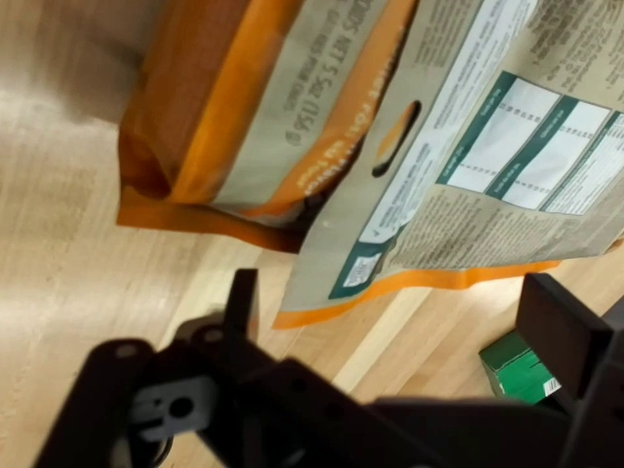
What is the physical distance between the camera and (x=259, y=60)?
0.11 m

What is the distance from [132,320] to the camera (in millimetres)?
216

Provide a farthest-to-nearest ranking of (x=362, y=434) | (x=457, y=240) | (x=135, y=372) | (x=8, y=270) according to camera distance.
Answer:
(x=457, y=240), (x=8, y=270), (x=135, y=372), (x=362, y=434)

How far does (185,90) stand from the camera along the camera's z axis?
115mm

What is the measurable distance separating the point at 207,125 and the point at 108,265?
0.10 m

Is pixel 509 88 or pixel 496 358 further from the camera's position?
pixel 496 358

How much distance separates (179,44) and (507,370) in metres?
0.37

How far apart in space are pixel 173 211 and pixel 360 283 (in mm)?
84

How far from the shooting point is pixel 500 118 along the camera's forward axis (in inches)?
7.18

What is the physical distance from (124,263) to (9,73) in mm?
83

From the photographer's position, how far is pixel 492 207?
0.21m

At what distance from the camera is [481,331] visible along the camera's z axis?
1.245 ft

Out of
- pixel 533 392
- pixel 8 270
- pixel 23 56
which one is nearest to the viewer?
pixel 23 56

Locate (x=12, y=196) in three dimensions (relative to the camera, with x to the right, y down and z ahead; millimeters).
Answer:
(-101, -13, 159)

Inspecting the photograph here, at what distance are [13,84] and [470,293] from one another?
0.953 ft

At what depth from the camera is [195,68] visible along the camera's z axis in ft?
0.37

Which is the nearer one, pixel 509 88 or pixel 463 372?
pixel 509 88

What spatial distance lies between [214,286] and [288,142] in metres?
0.12

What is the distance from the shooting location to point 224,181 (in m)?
0.13

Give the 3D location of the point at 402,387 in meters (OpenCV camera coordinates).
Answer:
(0.072, 0.123, 0.383)

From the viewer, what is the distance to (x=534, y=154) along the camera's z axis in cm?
19.4

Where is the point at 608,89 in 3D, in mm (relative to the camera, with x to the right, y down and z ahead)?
(110, -54, 180)

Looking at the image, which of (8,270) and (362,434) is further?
(8,270)
